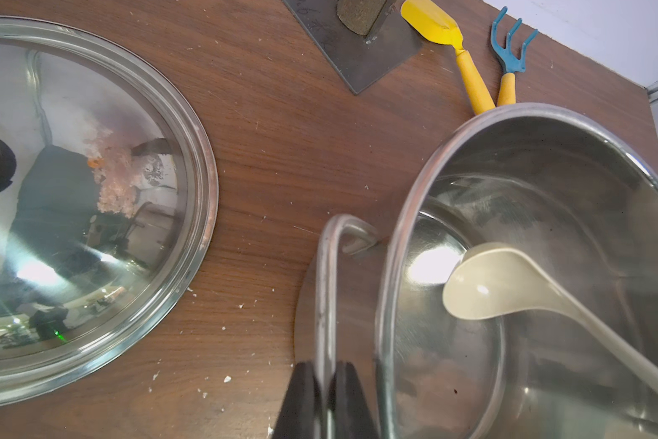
* **fingertip-to-metal base plate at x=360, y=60 distance (cm):** 36.3
* **lateral correction for the lid at x=68, y=181:** left
* **TCP aim correction toward the pot handle (cm; use signs: + is left and down):** [+0.0, -1.2]
* **end effector approach distance the lid at x=68, y=181 (cm):** 14.3
